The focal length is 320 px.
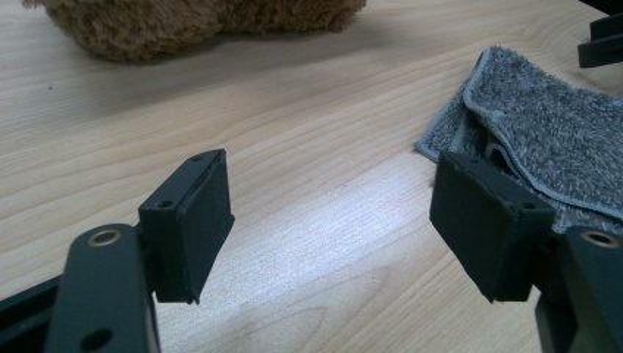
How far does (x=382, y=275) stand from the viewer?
0.528 feet

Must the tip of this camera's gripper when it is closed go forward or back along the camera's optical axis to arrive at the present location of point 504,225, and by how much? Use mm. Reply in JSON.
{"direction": "back", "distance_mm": 34}

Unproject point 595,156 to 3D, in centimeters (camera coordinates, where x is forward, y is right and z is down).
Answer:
(21.6, 19.4, -1.4)

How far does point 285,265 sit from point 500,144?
0.152 m

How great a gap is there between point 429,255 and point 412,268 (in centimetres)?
1.4

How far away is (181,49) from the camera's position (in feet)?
0.809

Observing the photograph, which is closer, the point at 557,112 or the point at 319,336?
the point at 319,336

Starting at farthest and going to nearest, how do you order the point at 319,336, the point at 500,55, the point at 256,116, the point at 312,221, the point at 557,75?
the point at 557,75, the point at 500,55, the point at 256,116, the point at 312,221, the point at 319,336

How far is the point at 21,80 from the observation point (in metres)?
0.209

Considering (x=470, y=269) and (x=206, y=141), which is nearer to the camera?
(x=470, y=269)

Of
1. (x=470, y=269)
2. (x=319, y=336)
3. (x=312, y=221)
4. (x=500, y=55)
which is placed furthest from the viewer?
(x=500, y=55)

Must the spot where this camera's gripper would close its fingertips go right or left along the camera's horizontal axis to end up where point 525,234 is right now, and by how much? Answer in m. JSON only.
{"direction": "right", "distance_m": 0.044}

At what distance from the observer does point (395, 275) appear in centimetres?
16.2

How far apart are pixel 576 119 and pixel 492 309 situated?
17.3 cm

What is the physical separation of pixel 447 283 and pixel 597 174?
0.448ft

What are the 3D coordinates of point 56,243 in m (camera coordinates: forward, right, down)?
(0.149, -0.120, 0.031)

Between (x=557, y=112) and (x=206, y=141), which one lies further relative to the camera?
(x=557, y=112)

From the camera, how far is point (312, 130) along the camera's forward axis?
217mm

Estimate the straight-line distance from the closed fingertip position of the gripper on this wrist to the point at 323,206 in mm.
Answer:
77

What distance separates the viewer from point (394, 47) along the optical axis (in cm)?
29.8

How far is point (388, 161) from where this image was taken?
20.9cm

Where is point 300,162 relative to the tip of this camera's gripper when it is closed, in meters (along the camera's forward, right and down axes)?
(0.091, -0.012, -0.004)

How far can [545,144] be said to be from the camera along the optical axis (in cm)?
21.6

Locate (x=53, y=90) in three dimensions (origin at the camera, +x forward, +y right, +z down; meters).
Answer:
(0.207, -0.169, -0.057)

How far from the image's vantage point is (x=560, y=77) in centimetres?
30.6

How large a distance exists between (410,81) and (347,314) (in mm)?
199

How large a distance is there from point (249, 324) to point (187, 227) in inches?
3.28
